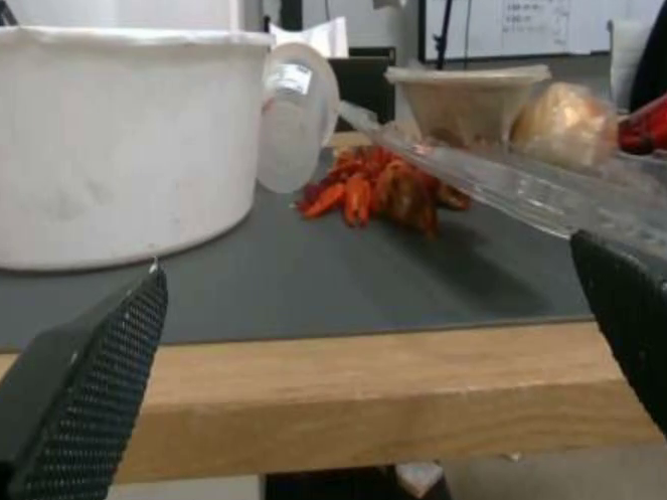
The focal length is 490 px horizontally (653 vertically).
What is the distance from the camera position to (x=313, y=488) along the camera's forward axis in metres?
1.15

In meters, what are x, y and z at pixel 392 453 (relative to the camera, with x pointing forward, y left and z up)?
(0.167, -0.020, -0.051)

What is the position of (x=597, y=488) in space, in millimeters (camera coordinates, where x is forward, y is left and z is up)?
(1285, -682, -462)

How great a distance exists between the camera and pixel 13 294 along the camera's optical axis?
22.8 cm

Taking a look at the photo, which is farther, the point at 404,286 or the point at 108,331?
the point at 404,286

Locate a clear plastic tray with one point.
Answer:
[546,191]

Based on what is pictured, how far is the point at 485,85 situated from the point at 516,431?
0.26 meters

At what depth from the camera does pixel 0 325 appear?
0.661ft

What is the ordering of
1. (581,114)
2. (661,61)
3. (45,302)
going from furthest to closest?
(661,61), (581,114), (45,302)

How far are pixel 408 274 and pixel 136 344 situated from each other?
0.545ft

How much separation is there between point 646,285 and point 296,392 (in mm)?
106

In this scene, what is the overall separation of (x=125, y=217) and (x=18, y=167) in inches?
1.98

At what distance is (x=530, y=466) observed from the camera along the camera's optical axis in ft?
4.43

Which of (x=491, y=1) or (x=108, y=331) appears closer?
(x=108, y=331)

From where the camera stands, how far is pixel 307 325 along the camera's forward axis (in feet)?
0.66

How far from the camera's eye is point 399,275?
9.62 inches

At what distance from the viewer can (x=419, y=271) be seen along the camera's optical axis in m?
0.25

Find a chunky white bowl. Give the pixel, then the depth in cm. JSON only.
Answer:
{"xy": [78, 141], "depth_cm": 22.5}

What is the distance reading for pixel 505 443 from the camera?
171 mm
